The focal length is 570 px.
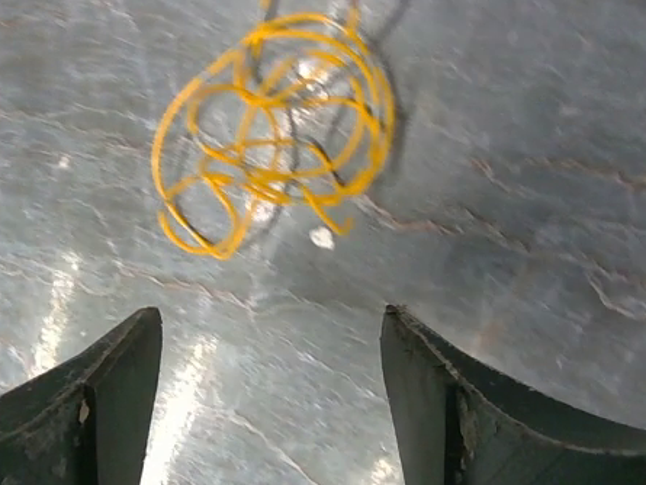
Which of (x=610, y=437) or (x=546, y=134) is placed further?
(x=546, y=134)

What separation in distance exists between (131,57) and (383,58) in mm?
80

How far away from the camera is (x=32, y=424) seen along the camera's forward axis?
0.074 metres

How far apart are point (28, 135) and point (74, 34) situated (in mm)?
43

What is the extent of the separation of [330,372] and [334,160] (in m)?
0.067

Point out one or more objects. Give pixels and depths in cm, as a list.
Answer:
- coil [273,144]: 16.5 cm

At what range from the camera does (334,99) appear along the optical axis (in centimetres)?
15.6

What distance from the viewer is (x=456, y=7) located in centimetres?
14.0

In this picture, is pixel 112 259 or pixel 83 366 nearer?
pixel 83 366

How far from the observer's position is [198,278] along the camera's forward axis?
187mm

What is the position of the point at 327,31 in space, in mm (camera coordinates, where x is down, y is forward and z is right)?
(-56, 151, 1)

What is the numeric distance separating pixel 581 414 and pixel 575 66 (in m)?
0.085

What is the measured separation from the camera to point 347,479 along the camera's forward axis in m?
0.188

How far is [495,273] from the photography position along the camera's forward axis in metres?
0.154

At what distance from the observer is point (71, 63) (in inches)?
7.14

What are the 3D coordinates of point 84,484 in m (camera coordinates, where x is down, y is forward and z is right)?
(0.039, 0.087, -0.038)

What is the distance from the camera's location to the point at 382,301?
0.547 feet

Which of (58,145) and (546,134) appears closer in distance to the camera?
(546,134)
